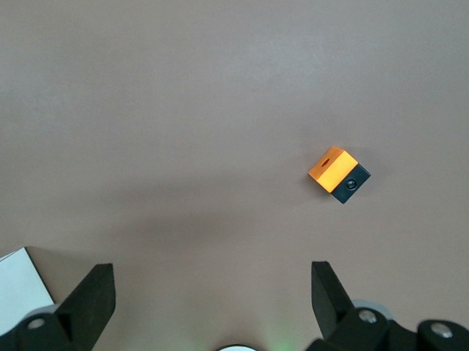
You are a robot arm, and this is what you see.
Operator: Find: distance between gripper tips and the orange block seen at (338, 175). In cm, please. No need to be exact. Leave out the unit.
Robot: 45
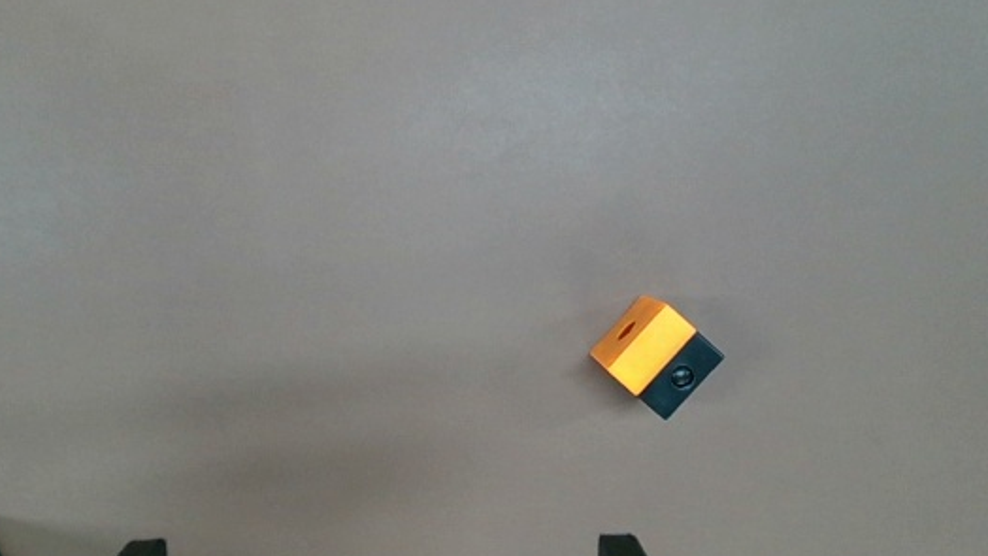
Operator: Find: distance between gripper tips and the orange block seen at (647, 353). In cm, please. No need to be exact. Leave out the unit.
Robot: 45
